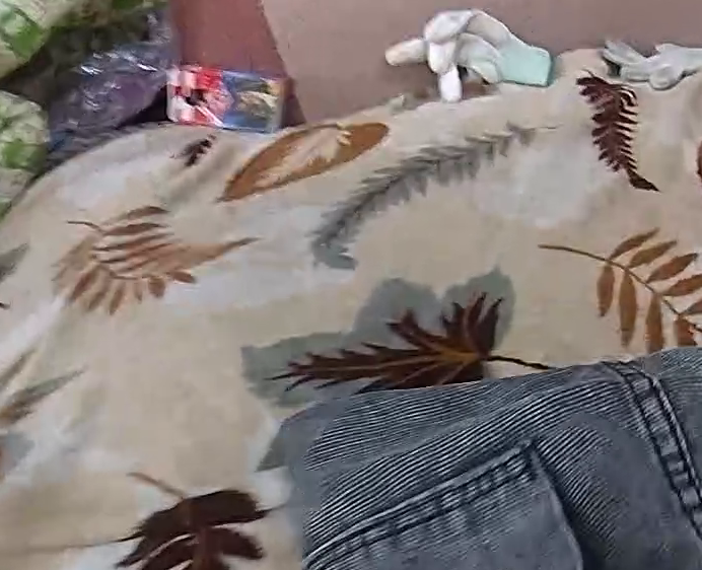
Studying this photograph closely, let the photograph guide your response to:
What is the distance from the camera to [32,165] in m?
0.529

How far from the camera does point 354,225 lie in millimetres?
415

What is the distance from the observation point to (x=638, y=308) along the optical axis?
0.311 m

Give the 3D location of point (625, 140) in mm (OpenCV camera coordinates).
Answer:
(224, -122, 461)

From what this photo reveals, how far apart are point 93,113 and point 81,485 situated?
466 millimetres

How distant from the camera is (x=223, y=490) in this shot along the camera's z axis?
0.818ft

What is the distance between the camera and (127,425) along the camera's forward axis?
290mm

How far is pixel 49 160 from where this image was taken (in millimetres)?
553

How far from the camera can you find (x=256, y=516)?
23.6cm

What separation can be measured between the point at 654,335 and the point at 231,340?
0.745 ft

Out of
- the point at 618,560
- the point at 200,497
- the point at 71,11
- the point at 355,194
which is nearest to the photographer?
the point at 618,560

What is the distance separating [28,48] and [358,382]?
1.587 feet

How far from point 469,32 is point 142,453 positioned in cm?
51.4

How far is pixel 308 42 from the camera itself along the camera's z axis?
59.4 cm

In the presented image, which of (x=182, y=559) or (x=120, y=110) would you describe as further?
(x=120, y=110)

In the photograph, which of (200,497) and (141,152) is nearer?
(200,497)

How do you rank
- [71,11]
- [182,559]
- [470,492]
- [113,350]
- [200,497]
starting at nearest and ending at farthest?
1. [470,492]
2. [182,559]
3. [200,497]
4. [113,350]
5. [71,11]

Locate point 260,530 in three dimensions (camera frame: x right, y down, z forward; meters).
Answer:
(-0.034, 0.097, 0.231)

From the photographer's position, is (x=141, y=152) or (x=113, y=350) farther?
(x=141, y=152)

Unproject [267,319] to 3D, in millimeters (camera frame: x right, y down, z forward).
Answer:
(-47, 20, 346)

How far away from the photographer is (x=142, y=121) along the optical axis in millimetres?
623

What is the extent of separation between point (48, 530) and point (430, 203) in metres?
0.311

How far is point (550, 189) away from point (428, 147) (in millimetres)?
119
